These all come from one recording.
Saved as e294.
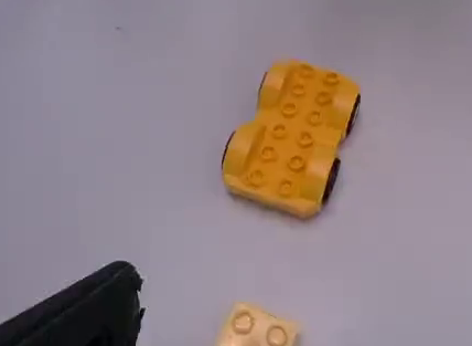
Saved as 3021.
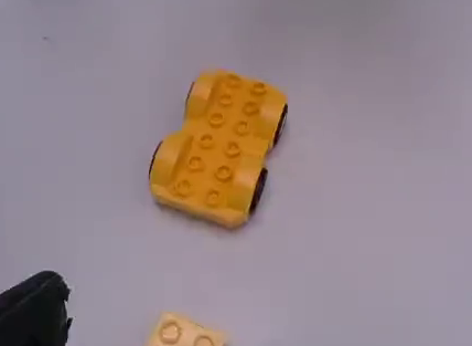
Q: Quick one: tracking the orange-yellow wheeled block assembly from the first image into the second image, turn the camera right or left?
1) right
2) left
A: 2
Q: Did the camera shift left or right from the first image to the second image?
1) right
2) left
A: 1
